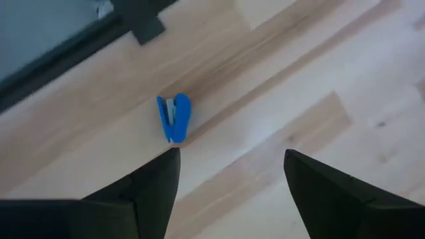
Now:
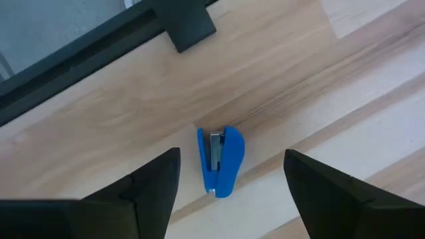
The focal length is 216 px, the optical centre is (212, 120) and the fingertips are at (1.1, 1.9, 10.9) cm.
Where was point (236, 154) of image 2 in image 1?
[186, 111]
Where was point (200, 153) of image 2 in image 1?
[160, 114]
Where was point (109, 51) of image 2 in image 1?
[89, 47]
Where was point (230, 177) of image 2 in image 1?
[182, 127]
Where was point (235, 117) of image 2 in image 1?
[186, 87]
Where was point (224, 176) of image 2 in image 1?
[179, 127]
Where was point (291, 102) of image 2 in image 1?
[225, 74]
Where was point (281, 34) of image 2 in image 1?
[212, 28]
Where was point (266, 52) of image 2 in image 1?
[203, 42]
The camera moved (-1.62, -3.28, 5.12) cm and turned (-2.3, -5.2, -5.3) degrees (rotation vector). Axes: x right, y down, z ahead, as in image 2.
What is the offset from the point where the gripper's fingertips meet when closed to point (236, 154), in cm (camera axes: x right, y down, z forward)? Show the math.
In image 1: (186, 111)
Lens distortion: small
With the camera's turn undone = (186, 111) rotated by (2.3, 5.2, 5.3) degrees = (207, 101)
Shift in y = 101 - 154 = -53 px
Pixels from centre = 101 - 120 = -19 px
Depth = (focal length × move down - pixels from centre × move ahead) / shift = (216 × (-3.28) - (-19) × 5.12) / (-53) = (-708.48 - (-97.28)) / (-53) = -611.2 / (-53) = 11.5 cm
Right of the camera = (x - centre x) × depth / focal length = (236 - 212) × 11.5 / 216 = 1.3 cm
Down from the camera = (y - centre y) × depth / focal length = (154 - 120) × 11.5 / 216 = 1.8 cm
From the fingertips = (right, down, depth) - fingertips = (1.3, 1.8, 11.5) - (1.1, 1.9, 10.9) = (0.2, -0.1, 0.6) cm
Between the fingers? maybe
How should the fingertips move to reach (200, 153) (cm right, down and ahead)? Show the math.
In image 1: (160, 114)
Lens distortion: small
With the camera's turn undone = (160, 114) rotated by (2.3, 5.2, 5.3) degrees = (181, 102)
Shift in y = 102 - 153 = -51 px
Pixels from centre = 102 - 120 = -18 px
Depth = (focal length × move down - pixels from centre × move ahead) / shift = (216 × (-3.28) - (-18) × 5.12) / (-51) = (-708.48 - (-92.16)) / (-51) = -616.32 / (-51) = 12.1 cm
Right of the camera = (x - centre x) × depth / focal length = (200 - 212) × 12.1 / 216 = -0.7 cm
Down from the camera = (y - centre y) × depth / focal length = (153 - 120) × 12.1 / 216 = 1.8 cm
From the fingertips = (right, down, depth) - fingertips = (-0.7, 1.8, 12.1) - (1.1, 1.9, 10.9) = (-1.8, -0.1, 1.2) cm
Between the fingers? maybe
